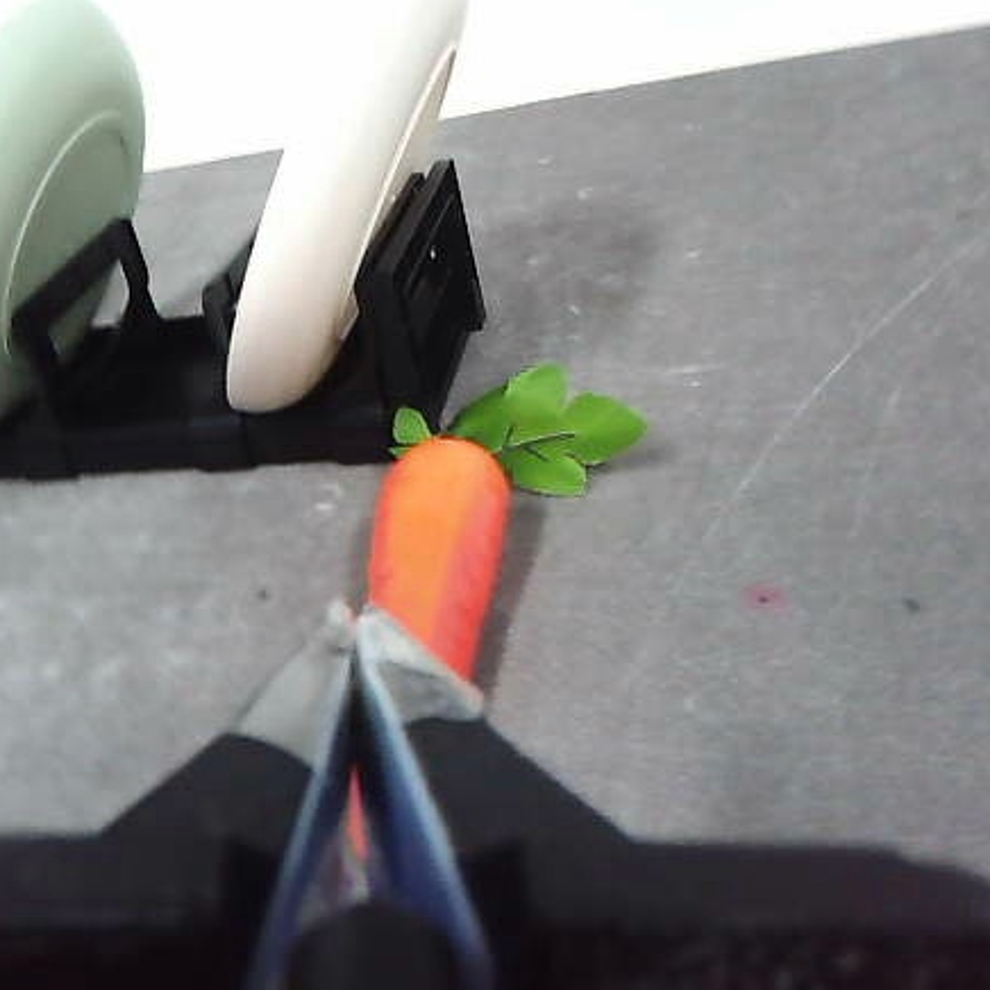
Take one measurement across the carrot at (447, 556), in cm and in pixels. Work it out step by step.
Physical size ≈ 4.0 cm
Edge pixels: (372, 538), (501, 569)
Apparent size = √((501 - 372)² + (569 - 538)²) = 133 px
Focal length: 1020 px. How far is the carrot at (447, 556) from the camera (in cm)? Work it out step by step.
Distance from the camera = focal length · physical size / apparent size = 1020 · 4.0 / 133 = 30.7 cm
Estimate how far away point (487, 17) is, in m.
0.709
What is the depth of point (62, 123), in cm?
39.9
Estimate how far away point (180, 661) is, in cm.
33.3
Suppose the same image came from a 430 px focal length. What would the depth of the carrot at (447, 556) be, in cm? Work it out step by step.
Distance from the camera = focal length · physical size / apparent size = 430 · 4.0 / 133 = 12.9 cm
